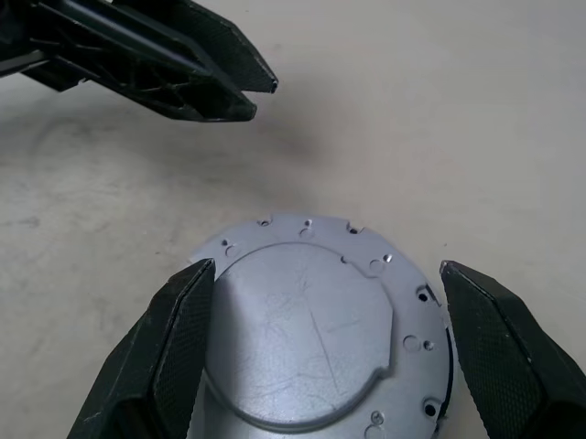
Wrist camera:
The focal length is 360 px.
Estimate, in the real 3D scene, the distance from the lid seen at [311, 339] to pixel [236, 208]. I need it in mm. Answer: Approximately 82 mm
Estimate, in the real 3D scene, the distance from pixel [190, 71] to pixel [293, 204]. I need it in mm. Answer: Approximately 75 mm
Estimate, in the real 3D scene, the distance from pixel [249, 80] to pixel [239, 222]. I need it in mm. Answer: Approximately 57 mm
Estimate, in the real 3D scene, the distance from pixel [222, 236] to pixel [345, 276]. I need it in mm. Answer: Approximately 42 mm
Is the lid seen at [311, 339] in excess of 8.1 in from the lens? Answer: No
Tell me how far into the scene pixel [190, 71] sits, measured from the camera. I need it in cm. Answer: Approximately 10.1 cm
